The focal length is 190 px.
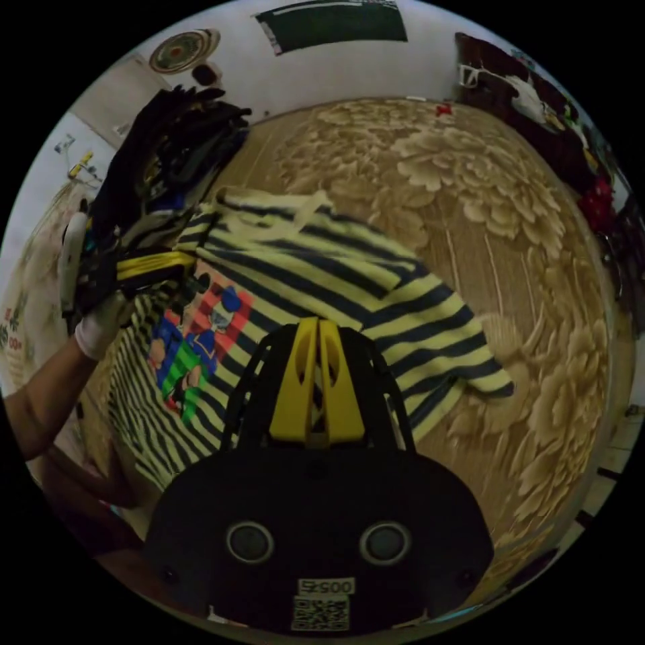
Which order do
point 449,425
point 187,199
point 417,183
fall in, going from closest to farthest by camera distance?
point 449,425
point 417,183
point 187,199

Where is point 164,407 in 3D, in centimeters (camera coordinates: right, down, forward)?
(-37.5, 19.0, 33.4)

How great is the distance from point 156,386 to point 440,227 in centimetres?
69.8

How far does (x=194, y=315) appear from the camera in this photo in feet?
1.112

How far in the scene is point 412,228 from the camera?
26.8 cm

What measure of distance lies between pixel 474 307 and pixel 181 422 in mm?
586

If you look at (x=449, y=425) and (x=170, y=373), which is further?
(x=170, y=373)

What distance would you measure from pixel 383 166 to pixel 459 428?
50.4 centimetres

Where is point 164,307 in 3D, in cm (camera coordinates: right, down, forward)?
(-40.2, -5.2, 38.4)

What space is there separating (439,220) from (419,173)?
0.459ft

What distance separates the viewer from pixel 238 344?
297mm

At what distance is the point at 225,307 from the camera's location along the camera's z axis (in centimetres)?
31.4

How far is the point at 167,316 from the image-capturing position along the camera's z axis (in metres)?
0.376

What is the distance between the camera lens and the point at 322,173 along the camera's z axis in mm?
345

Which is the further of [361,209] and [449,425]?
[361,209]

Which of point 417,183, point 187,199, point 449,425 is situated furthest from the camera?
point 187,199

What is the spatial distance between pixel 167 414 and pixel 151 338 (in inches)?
8.15

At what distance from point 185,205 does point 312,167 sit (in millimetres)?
362

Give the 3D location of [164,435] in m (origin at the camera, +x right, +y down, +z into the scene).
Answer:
(-0.381, 0.261, 0.320)

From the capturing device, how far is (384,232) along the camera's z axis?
0.274 metres

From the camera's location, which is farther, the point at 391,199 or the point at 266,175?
the point at 266,175

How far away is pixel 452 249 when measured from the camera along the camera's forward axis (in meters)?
0.244

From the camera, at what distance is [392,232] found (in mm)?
275
